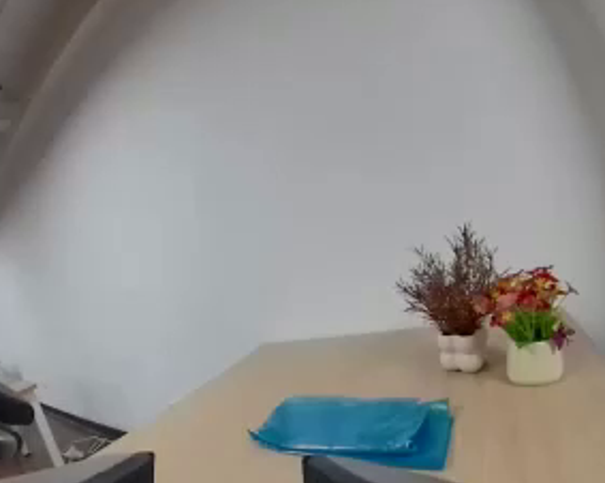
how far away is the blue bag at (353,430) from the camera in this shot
The blue bag at (353,430) sits about 0.480 m away.
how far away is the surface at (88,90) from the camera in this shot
The surface at (88,90) sits about 1.499 m away.
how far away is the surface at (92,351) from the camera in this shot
The surface at (92,351) sits about 1.808 m away.
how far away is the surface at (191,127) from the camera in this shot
The surface at (191,127) sits about 1.254 m away.
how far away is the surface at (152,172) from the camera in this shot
The surface at (152,172) sits about 1.369 m away.
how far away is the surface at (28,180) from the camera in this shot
The surface at (28,180) sits about 1.915 m away.
